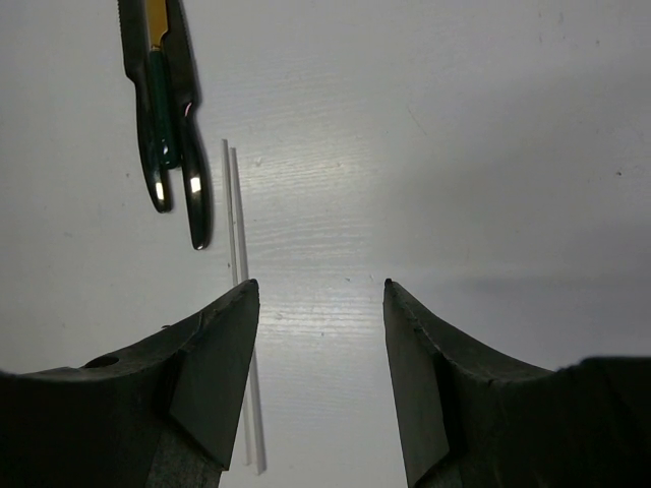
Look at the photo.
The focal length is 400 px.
Pixel [188, 204] is how far from the camera in metres? Digits only.
0.280
The utensils seen at [158, 131] and pixel [152, 437]: which one is nearer to the camera?
pixel [152, 437]
Report the depth value at pixel [481, 148]. Report lengths in metres. Digits only.
0.231
Please tell me the depth of pixel [211, 204] as seen from the camera. Report lengths in metres. Digits only.
0.282
How far away does pixel [338, 298] sit from the point where this was shot in metres? Digits only.
0.262
How far does pixel [222, 447] lie from the point of view of this shot in metres? Digits only.
0.103
Does pixel [537, 16] fall at a range of less than 0.12m from the camera?
No.
